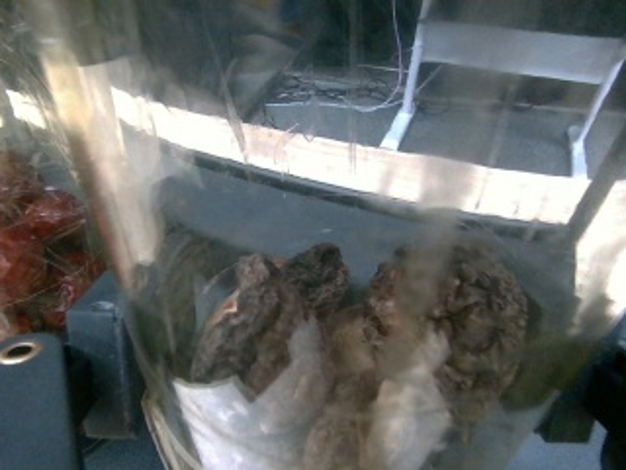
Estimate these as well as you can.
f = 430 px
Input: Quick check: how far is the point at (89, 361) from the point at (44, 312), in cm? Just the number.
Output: 3.7
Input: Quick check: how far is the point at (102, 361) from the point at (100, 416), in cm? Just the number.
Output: 1.0
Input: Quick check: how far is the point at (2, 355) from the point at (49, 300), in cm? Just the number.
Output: 3.9
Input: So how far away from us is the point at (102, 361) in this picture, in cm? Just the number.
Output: 6.8
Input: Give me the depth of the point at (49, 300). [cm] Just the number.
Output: 9.5
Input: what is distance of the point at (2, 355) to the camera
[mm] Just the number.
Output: 60
